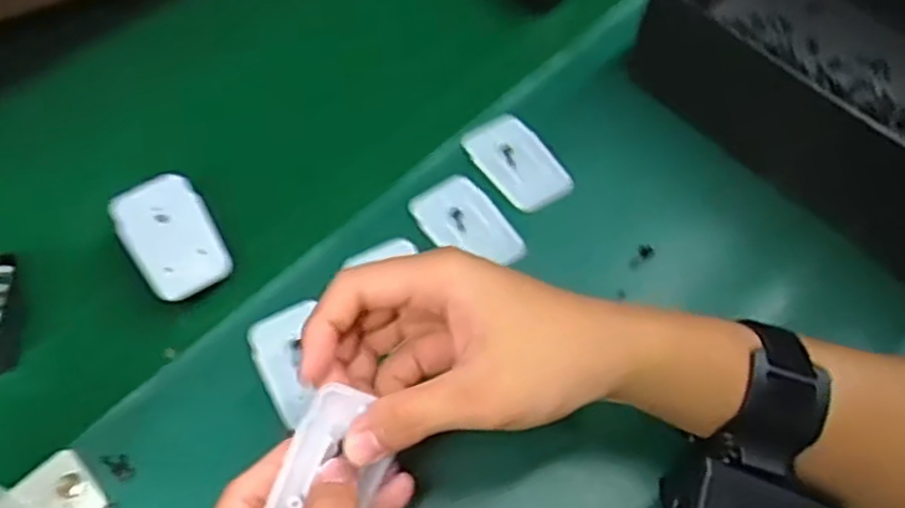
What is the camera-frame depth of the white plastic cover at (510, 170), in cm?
49.2
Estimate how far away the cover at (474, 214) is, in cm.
46.4
